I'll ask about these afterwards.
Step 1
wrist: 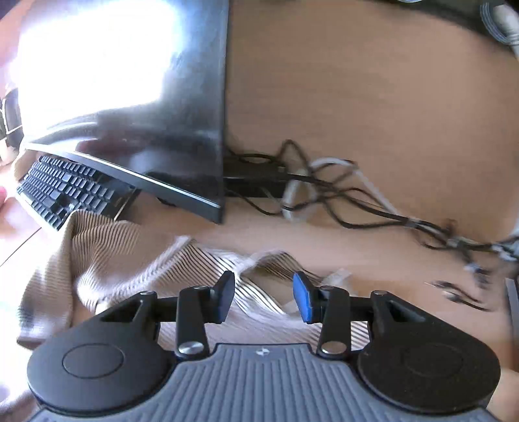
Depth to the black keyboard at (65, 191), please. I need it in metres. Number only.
0.305

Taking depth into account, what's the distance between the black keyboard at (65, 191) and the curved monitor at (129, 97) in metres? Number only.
0.248

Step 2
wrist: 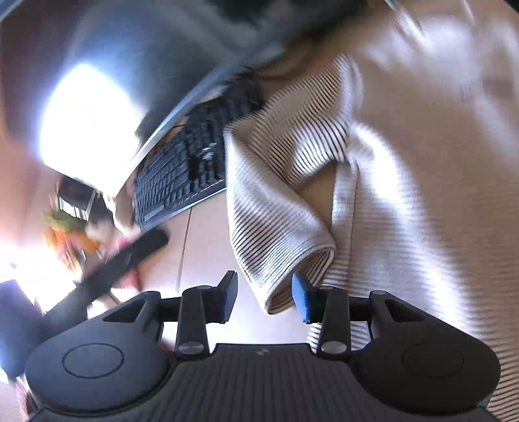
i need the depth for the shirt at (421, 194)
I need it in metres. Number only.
0.148

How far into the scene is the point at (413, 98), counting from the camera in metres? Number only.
0.172

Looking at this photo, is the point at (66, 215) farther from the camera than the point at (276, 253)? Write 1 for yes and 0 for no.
1

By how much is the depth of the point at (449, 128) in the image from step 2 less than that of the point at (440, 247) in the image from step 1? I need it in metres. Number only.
0.131

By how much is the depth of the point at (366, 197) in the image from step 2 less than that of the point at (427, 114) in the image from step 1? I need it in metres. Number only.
0.052

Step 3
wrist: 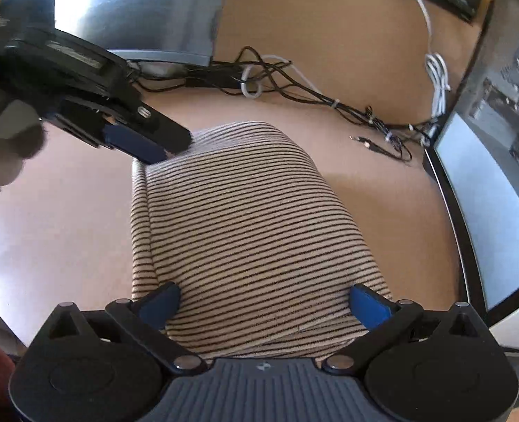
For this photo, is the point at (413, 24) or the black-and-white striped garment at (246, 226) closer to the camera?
black-and-white striped garment at (246, 226)

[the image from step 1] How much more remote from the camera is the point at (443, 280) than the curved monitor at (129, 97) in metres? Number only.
0.042

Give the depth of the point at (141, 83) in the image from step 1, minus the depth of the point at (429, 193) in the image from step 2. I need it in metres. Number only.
0.032

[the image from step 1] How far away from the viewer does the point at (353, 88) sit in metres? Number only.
0.267

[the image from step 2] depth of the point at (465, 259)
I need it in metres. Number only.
0.117

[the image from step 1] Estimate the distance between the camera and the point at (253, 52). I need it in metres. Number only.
0.292

